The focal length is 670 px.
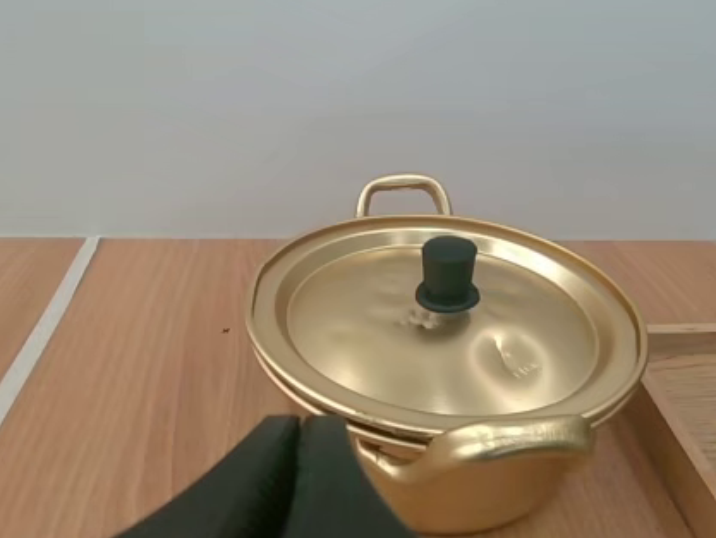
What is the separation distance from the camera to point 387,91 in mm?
439

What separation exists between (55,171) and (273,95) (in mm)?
158

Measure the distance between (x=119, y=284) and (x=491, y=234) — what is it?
23.9cm

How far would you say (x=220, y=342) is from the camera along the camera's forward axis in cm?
37.9

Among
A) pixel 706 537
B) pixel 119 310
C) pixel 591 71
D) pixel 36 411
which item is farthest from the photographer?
pixel 591 71

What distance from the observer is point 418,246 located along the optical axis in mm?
341

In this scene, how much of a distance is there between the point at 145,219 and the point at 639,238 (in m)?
0.368

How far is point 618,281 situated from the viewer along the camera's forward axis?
17.80 inches

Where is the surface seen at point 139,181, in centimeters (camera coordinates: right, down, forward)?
(-14.9, -6.0, 46.2)

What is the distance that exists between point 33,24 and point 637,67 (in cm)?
38.4

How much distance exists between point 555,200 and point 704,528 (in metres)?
0.272

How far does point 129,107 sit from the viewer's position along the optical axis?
17.19 inches

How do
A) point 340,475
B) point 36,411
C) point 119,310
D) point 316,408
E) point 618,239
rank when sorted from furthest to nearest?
1. point 618,239
2. point 119,310
3. point 36,411
4. point 316,408
5. point 340,475

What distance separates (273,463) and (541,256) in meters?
0.253

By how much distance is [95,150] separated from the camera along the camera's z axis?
45.0 centimetres

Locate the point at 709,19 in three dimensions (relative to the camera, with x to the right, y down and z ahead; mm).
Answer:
(228, -161, 425)

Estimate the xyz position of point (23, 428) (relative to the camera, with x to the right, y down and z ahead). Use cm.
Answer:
(-15.7, 7.5, 31.5)

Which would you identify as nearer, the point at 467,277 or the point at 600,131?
the point at 467,277

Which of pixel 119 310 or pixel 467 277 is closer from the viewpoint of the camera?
pixel 467 277

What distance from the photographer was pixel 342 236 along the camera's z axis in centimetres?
33.6

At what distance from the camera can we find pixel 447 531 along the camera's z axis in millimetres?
262

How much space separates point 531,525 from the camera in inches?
10.80

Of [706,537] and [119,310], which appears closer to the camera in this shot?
[706,537]
